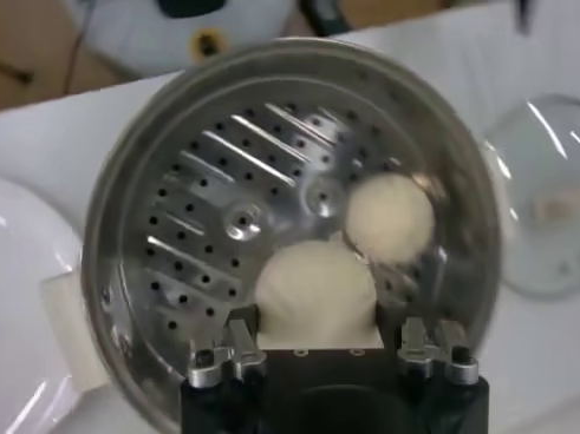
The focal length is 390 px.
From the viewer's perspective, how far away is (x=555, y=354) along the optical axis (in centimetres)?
56.3

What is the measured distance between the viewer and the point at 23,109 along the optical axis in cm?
42.6

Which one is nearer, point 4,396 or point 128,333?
point 128,333

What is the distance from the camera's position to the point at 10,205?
1.342ft

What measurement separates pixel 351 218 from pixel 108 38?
2.887 ft

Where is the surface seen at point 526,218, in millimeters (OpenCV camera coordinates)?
(334, 3, 536)

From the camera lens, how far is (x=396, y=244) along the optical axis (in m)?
0.310

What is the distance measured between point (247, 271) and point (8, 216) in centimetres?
27.7

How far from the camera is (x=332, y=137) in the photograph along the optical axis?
33.4 centimetres

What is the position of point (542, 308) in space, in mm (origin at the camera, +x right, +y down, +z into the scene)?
(372, 135, 554)

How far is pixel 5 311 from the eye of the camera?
424 millimetres

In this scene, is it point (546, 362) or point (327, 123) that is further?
point (546, 362)

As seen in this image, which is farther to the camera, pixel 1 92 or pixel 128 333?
pixel 1 92

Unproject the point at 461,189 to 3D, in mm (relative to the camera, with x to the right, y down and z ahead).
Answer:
(139, -22, 311)

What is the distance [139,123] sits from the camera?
0.241 meters

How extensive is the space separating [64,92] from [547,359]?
52.94 inches

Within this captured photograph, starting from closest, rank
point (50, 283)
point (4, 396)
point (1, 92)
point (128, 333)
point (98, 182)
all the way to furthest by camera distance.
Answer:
point (98, 182)
point (50, 283)
point (128, 333)
point (4, 396)
point (1, 92)

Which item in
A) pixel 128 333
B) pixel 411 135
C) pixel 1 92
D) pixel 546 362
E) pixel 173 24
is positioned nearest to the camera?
pixel 128 333

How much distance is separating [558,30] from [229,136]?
52.5 centimetres

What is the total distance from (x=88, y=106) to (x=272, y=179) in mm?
252

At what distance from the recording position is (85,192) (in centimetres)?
44.0

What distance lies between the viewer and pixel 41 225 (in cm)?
41.5

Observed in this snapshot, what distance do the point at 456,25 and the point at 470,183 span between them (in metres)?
0.328
